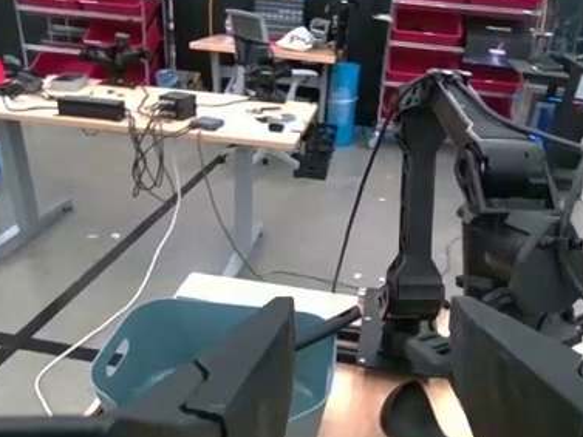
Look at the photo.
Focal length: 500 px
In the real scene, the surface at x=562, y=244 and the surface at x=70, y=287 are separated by 2.5 meters, point to point.
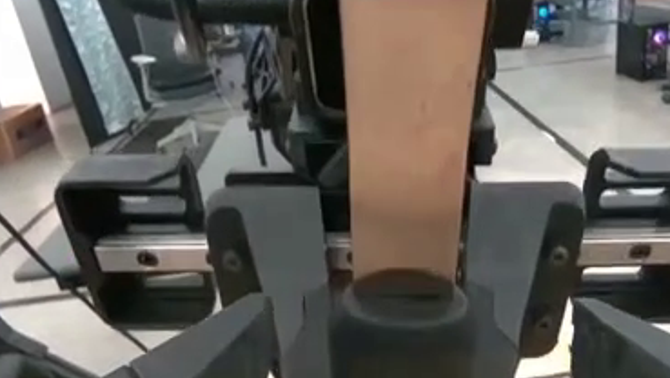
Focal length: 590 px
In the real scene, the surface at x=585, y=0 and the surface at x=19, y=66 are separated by 5.7 meters, point to point.
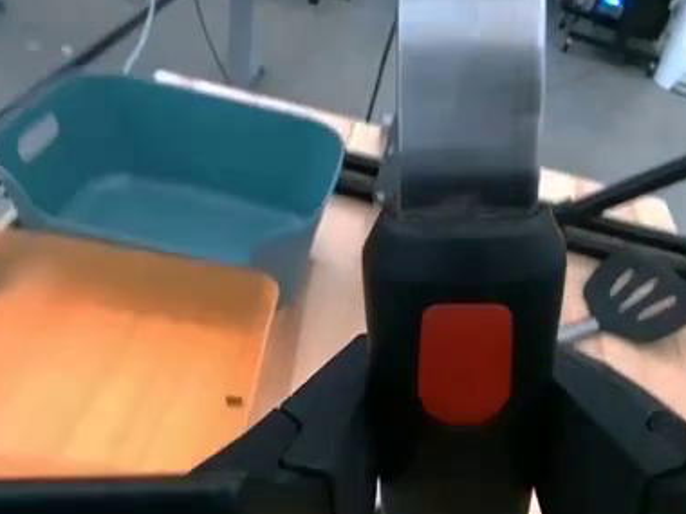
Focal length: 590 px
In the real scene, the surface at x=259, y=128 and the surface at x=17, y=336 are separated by 0.3 meters, point to point.
